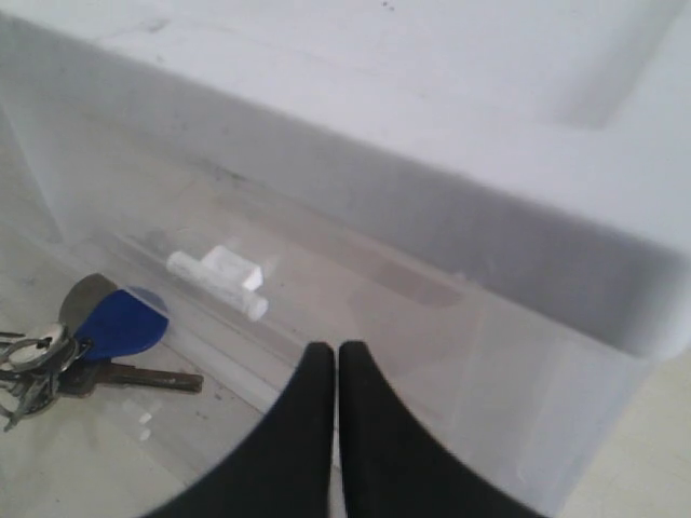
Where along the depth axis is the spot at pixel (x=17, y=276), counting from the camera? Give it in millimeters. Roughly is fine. about 382 mm
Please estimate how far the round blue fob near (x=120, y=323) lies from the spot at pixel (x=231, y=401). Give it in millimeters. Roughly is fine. about 99 mm
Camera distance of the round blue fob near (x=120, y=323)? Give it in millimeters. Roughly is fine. about 350 mm
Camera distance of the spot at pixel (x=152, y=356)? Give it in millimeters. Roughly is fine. about 332 mm
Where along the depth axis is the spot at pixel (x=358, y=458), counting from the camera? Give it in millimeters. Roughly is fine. about 74 mm
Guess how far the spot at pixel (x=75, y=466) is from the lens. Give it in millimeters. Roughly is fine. about 280 mm
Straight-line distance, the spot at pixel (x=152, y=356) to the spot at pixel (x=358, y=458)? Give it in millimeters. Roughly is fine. about 289 mm
